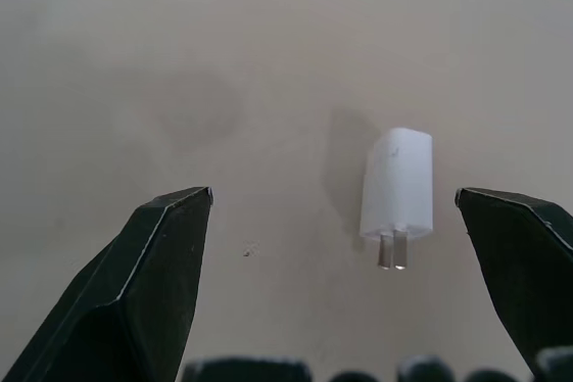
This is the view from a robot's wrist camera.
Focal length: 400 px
To fit around the white charger, the fingers should spread 31 millimetres.
The longest visible dimension of the white charger is 61 millimetres.
The camera is separated from the white charger by 174 millimetres.
